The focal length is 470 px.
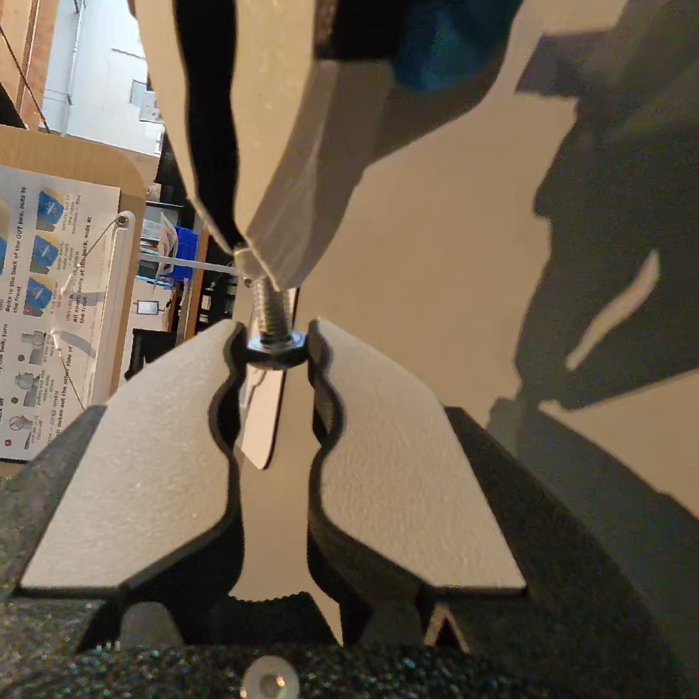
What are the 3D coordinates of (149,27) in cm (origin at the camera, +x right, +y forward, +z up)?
(-4.5, 10.1, 7.1)

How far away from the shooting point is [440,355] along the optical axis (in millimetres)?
196

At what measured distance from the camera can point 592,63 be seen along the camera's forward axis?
0.504ft

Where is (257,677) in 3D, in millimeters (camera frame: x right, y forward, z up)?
(-10, 48, -35)

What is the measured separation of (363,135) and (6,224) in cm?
48.0

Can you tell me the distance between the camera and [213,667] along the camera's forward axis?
4.7cm

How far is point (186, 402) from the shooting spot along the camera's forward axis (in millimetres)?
90

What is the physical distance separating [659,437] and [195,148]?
4.79 inches

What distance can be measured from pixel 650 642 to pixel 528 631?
0.55 inches

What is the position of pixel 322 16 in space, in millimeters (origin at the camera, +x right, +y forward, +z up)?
(-5, 65, 44)

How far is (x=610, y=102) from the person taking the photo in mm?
146

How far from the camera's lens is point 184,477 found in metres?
0.07

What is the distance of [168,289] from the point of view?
2.67 meters

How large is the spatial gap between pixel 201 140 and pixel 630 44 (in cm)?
11.8

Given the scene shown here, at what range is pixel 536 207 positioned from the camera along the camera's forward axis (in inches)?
6.43

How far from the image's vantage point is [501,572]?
6.7 cm
